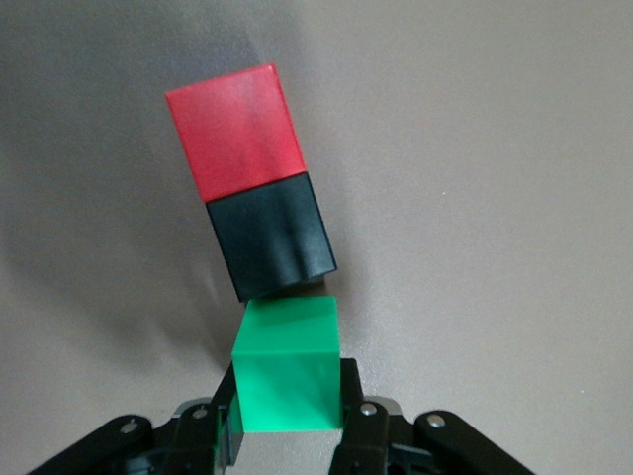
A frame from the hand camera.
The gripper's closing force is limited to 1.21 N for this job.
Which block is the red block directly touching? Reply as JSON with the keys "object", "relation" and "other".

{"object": "red block", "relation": "next to", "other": "black block"}

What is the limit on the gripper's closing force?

1.21 N

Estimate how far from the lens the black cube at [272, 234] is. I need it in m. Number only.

0.119

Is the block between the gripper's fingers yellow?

No, the block between the gripper's fingers is green.

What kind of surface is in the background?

It is a plain, smooth grey surface with some soft shadows on it.

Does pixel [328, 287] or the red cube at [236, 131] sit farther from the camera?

pixel [328, 287]

